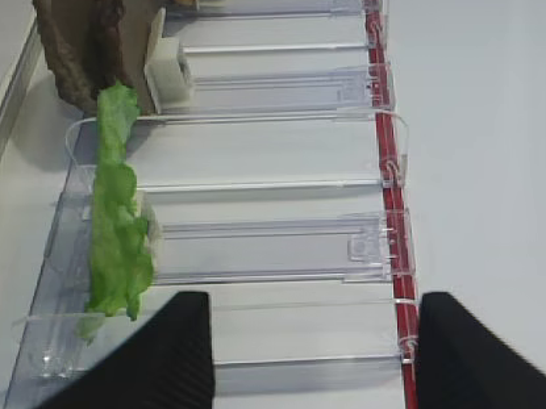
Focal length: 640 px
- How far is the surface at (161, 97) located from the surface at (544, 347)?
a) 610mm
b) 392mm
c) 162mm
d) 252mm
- d)
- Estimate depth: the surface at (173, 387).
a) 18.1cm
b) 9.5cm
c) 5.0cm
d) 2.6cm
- b)
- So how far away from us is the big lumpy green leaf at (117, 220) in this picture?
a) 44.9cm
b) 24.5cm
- b)
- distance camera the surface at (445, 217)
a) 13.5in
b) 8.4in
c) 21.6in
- a)
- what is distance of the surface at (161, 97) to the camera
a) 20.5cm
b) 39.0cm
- b)
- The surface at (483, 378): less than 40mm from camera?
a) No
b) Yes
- a)
